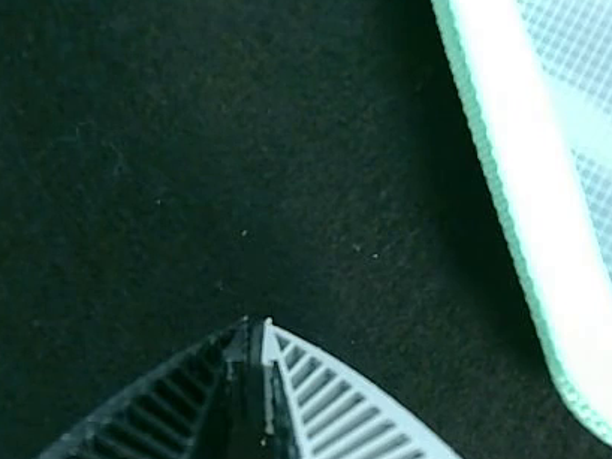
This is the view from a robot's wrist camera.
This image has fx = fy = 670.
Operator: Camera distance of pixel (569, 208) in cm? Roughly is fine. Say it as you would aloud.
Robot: Ten centimetres
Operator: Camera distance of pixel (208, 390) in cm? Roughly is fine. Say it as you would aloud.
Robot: Eleven centimetres
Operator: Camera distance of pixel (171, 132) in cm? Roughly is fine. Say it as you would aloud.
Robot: Sixteen centimetres
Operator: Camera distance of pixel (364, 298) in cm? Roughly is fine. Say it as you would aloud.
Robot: Fifteen centimetres
